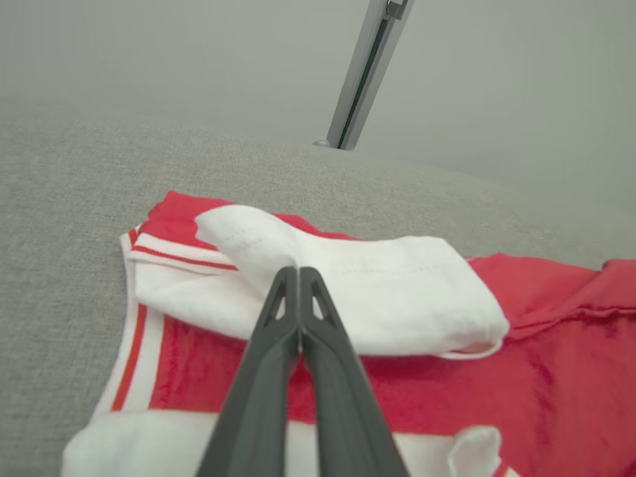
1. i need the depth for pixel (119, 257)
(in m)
0.156 m.
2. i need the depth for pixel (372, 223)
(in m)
0.237 m.
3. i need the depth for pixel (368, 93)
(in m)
0.617 m.
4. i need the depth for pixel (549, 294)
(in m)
0.186 m.
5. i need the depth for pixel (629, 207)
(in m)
0.890 m.
